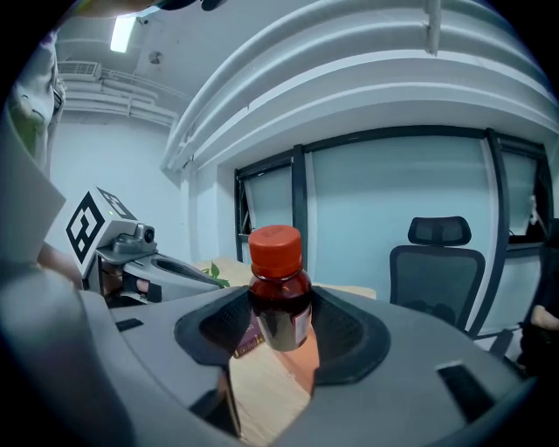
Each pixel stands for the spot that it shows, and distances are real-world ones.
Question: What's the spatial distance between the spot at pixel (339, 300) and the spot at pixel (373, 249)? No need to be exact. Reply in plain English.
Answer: Just about 41 inches.

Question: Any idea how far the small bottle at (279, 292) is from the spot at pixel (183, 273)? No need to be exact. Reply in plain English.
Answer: They're about 6 inches apart.

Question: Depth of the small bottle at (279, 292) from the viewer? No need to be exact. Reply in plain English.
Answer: Close to 3 inches.

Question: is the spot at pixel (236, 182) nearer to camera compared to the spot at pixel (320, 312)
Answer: No

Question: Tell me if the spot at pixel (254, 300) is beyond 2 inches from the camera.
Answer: Yes

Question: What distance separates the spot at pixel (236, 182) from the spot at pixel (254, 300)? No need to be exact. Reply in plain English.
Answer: They're about 69 inches apart.

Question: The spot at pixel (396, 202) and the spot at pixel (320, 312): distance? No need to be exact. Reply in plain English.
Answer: approx 42 inches

